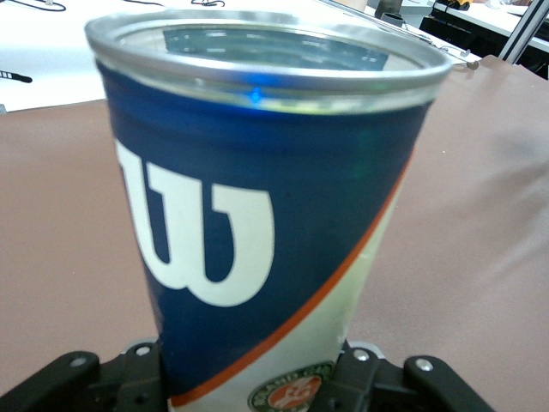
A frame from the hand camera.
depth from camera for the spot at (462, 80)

The camera is 0.779 meters from the spot at (462, 80).

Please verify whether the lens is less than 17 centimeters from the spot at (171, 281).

yes

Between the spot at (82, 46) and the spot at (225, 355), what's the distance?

About 0.646 meters apart.

